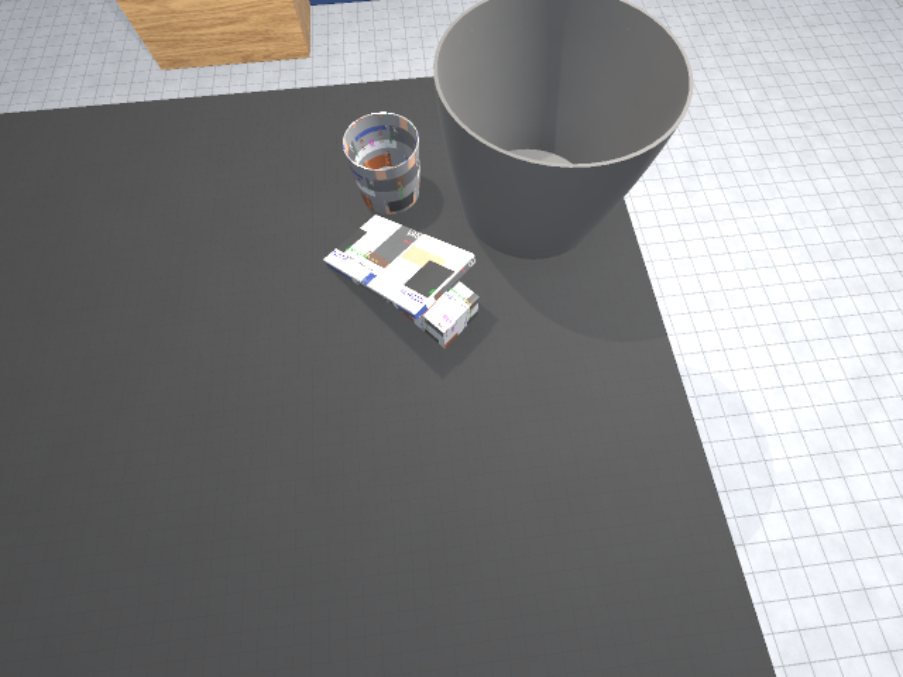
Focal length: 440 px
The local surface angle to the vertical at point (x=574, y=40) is 7 degrees.
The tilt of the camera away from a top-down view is 22 degrees.
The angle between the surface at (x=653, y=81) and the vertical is 7 degrees.
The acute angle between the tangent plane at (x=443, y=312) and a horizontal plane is 0 degrees.
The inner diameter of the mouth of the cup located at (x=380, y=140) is 0.078 meters.
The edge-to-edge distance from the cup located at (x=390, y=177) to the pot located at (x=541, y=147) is 0.032 meters.
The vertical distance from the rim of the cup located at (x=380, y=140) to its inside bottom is 0.074 meters.
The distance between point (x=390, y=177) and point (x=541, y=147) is 0.212 meters.
